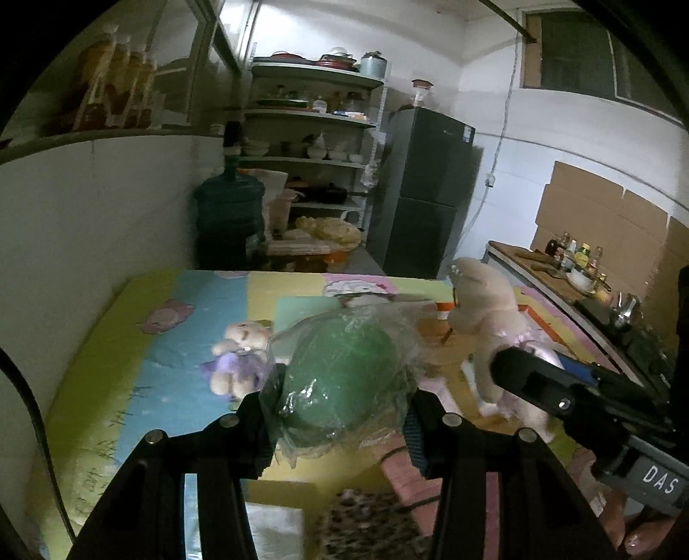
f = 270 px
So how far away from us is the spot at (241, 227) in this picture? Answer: 35.0 in
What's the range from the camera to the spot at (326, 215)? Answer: 80.1 in
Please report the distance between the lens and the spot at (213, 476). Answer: 2.0 in
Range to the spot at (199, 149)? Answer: 29.5 in
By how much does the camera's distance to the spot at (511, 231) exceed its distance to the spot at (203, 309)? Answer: 49.9 in
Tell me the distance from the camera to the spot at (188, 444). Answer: 2.6 in
